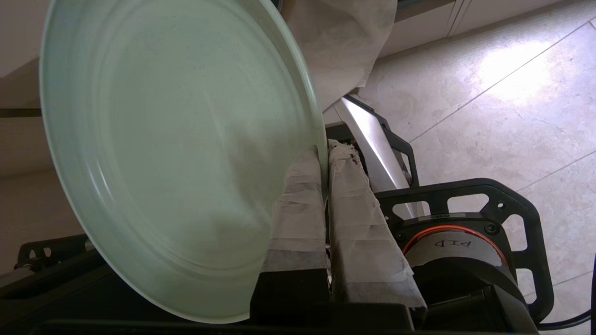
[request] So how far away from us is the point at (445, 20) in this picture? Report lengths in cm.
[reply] Close to 76.4 cm.
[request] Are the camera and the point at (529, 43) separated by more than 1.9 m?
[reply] nope
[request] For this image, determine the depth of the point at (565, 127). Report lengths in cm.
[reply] It's roughly 91.1 cm from the lens.
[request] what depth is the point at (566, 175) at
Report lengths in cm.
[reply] About 93.5 cm from the camera.
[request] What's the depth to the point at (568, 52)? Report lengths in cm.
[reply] Approximately 87.3 cm.
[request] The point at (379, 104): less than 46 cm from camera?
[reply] nope
